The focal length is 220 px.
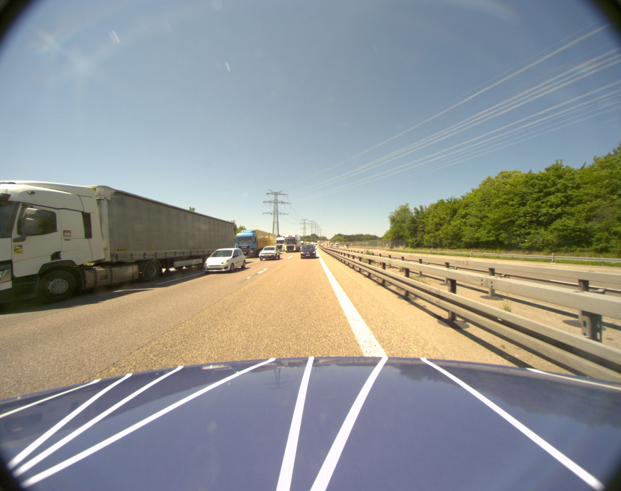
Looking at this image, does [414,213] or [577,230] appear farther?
[414,213]

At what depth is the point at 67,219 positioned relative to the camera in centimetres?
701

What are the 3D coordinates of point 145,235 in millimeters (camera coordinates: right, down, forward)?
(-7717, -600, 10147)

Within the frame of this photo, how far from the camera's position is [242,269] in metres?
15.4

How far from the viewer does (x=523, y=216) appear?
31497 millimetres

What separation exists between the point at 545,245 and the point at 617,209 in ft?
23.6

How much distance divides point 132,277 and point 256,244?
2056cm

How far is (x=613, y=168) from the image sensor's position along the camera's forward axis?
2526cm

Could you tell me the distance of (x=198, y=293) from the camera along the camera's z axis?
320 inches

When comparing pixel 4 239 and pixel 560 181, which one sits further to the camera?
pixel 560 181

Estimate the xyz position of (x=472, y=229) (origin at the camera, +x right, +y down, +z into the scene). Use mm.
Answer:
(29965, -3527, 40632)

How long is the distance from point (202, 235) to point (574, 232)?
132 ft

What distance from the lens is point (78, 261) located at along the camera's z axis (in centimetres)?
726

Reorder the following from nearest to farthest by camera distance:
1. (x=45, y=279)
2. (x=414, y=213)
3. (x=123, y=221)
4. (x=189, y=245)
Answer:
(x=45, y=279) < (x=123, y=221) < (x=189, y=245) < (x=414, y=213)

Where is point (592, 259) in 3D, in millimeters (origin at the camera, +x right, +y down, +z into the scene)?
(27470, 1136, 21362)

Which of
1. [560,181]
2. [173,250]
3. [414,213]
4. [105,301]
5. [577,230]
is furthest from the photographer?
[414,213]

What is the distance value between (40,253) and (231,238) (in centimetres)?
1461

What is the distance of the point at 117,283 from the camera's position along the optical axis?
28.5 ft

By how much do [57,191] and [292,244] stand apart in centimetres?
4082

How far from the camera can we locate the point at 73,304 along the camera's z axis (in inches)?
275

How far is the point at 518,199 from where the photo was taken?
32472 mm

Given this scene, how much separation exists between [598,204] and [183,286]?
41478 mm
